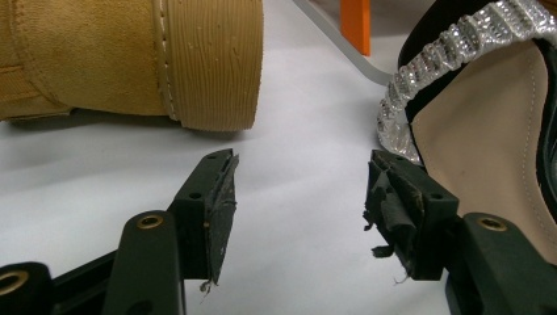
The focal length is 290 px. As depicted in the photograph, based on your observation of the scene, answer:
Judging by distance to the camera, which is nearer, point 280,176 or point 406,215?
point 406,215

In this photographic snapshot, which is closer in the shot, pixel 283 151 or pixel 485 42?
pixel 485 42

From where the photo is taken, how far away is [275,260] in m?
0.136

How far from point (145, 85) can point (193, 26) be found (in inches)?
1.42

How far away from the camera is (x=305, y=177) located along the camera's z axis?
170 millimetres

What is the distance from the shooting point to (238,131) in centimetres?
18.2

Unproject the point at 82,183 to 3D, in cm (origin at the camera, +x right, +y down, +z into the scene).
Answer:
(-9.8, 1.3, 14.2)

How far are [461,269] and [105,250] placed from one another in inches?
5.25

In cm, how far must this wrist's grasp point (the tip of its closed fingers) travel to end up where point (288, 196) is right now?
4.8

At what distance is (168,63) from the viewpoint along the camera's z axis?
121 mm

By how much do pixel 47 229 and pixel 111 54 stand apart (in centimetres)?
8.2

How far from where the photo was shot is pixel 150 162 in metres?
0.157

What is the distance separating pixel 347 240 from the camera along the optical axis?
0.490 ft

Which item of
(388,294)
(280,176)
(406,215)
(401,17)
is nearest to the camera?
(406,215)

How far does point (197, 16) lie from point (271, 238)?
10.6 cm

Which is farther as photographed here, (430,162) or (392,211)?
(430,162)

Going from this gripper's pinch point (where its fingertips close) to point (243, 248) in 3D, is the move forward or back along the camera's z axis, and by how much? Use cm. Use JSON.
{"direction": "forward", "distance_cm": 2.3}

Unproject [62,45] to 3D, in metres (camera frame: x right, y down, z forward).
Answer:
(-0.088, -0.046, 0.115)

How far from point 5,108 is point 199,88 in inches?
3.54

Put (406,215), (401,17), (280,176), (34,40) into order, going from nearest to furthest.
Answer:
(406,215)
(34,40)
(280,176)
(401,17)

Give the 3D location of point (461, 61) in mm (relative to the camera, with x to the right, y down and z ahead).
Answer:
(93, -49, 143)

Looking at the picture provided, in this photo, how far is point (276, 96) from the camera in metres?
0.212

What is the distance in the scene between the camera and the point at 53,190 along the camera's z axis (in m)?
0.137

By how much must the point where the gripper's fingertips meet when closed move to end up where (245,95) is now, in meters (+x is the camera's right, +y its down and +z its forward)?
(-0.025, -0.037, 0.019)

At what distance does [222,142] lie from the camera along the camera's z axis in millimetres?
175

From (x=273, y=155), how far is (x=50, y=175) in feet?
0.384

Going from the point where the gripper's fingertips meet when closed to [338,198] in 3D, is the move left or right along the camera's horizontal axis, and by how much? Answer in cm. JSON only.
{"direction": "right", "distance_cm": 2.5}
